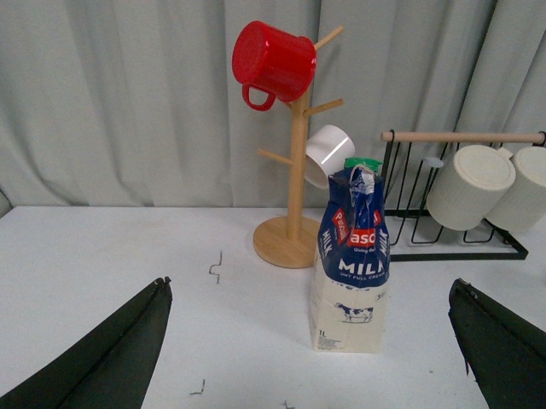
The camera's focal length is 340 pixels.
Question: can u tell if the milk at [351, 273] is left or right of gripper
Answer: Pretty sure it's right.

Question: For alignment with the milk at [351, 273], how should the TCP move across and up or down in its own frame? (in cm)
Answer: Move 6.0 centimeters right and 12.6 centimeters down.

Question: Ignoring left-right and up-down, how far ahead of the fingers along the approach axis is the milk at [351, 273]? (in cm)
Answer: 15.1 centimeters from the fingertips.

